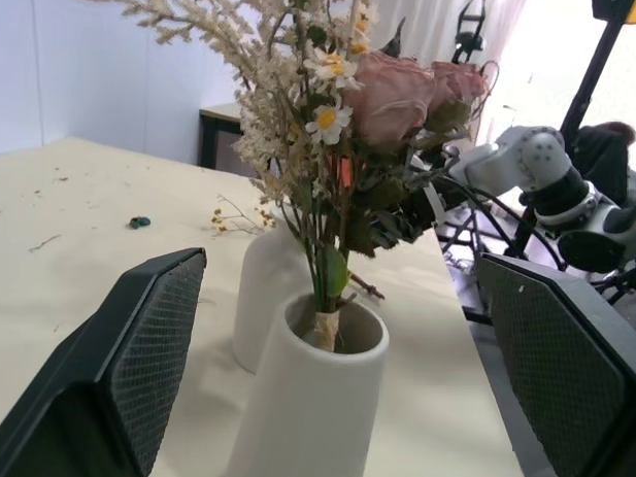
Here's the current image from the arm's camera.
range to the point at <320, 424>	191 millimeters
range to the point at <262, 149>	186 millimeters
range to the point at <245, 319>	331 millimeters
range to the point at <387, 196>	185 millimeters
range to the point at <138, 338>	65 millimeters
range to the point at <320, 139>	170 millimeters
